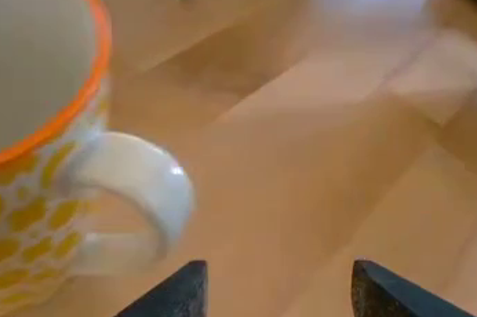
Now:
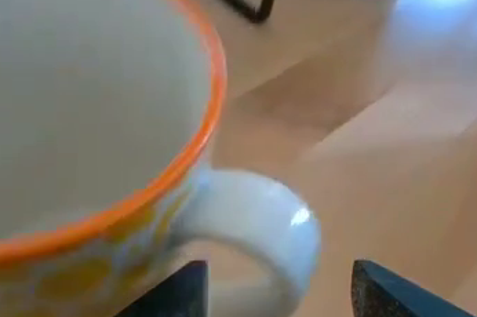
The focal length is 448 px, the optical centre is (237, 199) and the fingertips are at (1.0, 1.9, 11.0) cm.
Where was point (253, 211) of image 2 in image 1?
[134, 163]
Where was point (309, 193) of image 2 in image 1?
[220, 152]
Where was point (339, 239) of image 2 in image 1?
[243, 194]
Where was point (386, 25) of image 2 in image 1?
out of view
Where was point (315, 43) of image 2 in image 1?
[236, 12]
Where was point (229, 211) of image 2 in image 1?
[114, 163]
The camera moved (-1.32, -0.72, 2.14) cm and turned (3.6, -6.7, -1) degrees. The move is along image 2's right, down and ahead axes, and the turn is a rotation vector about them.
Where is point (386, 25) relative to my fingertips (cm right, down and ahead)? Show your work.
Match in image 1: out of view, so can't triangulate
Estimated depth ≈ 30.8 cm
Right of the camera ≈ 10.4 cm
Down from the camera ≈ -12.1 cm
From the fingertips = (right, down, depth) − fingertips = (10.4, -12.1, 30.8) − (1.0, 1.9, 11.0) = (9.4, -14.0, 19.8) cm
Between the fingers? no
